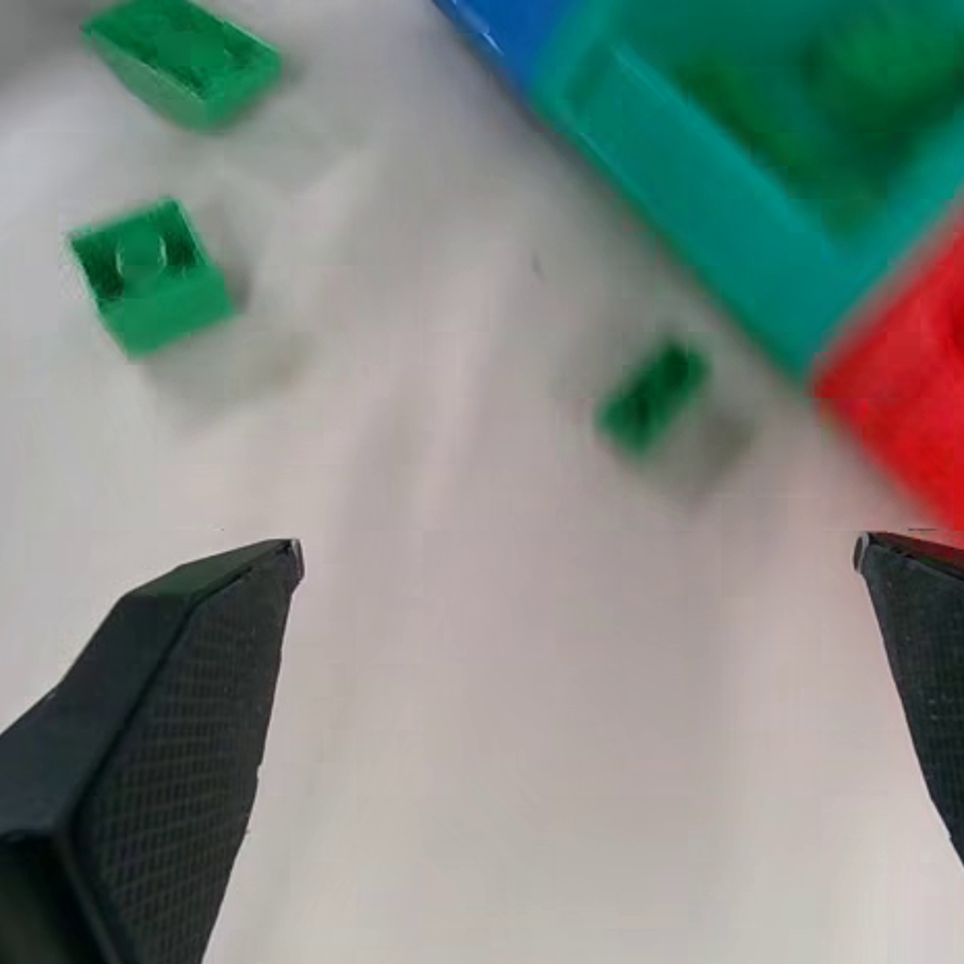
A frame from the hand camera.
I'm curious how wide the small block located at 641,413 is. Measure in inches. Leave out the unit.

0.6

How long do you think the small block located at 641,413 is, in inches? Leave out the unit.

1.3

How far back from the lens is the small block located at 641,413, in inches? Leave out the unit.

8.4

